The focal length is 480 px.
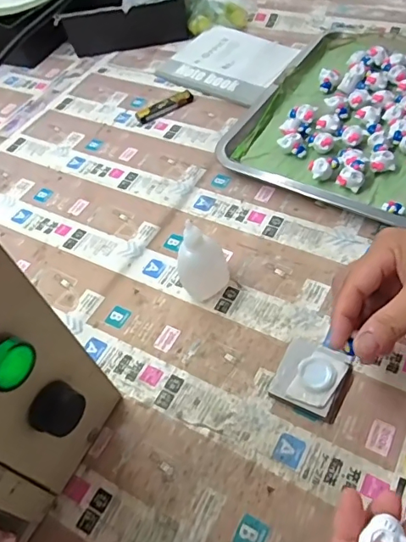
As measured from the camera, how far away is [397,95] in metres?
0.537

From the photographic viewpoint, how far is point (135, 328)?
1.467ft

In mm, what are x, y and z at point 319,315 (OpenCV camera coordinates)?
(101, 38, 414)

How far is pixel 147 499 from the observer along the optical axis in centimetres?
35.8

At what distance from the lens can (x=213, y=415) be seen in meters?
0.385

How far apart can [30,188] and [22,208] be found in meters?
0.033

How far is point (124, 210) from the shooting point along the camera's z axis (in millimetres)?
543

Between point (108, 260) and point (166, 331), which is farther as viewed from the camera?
point (108, 260)

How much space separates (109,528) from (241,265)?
0.237 metres

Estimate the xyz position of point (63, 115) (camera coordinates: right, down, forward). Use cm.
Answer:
(-19.2, -21.6, 67.0)

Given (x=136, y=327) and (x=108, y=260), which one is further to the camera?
(x=108, y=260)

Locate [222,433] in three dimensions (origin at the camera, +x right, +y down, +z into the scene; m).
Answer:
(0.016, 0.122, 0.375)

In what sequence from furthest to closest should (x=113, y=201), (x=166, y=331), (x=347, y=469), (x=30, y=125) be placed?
(x=30, y=125), (x=113, y=201), (x=166, y=331), (x=347, y=469)

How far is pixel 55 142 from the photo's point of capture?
25.22 inches

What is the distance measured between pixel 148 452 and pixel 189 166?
0.321 meters

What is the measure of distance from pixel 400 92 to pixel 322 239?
8.85 inches

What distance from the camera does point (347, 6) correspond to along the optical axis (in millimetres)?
659

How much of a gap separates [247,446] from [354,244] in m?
0.210

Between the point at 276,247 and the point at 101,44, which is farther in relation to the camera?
the point at 101,44

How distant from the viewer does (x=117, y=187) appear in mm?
570

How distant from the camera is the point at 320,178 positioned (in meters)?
0.498

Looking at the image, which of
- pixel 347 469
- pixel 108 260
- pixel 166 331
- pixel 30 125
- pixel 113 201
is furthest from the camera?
pixel 30 125

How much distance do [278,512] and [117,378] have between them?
16.6 cm
